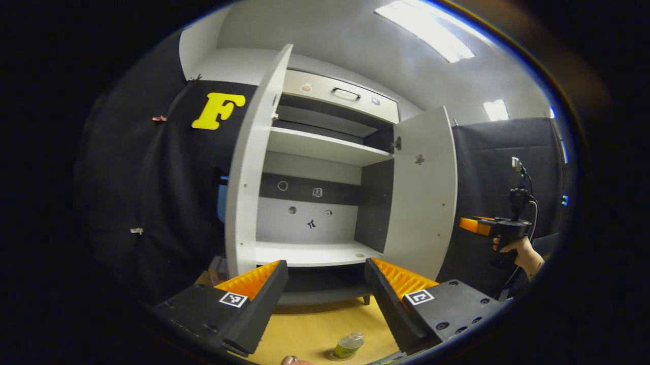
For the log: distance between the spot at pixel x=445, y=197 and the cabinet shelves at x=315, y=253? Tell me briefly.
Around 50.2 centimetres.

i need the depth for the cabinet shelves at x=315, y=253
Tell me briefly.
That's 57.4 centimetres.

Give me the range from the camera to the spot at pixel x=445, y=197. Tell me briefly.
The camera is 36.0 centimetres from the spot at pixel x=445, y=197.

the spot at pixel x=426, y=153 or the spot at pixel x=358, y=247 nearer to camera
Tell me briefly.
The spot at pixel x=426, y=153 sits closer.

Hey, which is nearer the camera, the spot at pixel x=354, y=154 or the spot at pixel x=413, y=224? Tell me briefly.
The spot at pixel x=413, y=224 is nearer the lens.

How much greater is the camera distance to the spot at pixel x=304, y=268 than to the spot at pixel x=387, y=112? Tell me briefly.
by 18.3 centimetres

